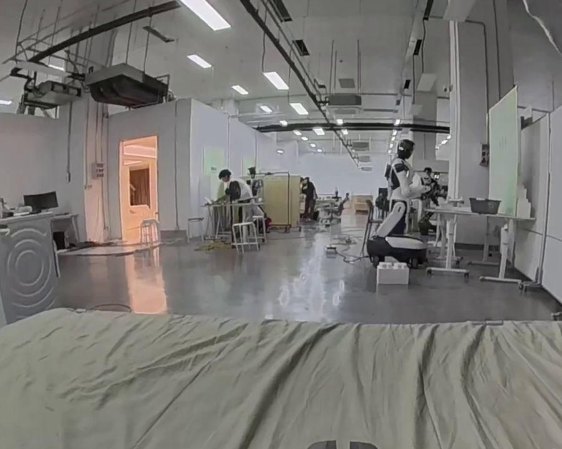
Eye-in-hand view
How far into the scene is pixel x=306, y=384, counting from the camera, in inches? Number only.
24.8

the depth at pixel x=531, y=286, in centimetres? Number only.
293.6

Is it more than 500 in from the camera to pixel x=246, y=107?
Nope.

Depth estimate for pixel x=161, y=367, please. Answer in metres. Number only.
0.727

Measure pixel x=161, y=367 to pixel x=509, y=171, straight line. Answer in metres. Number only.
3.881

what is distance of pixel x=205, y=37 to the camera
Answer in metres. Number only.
6.846

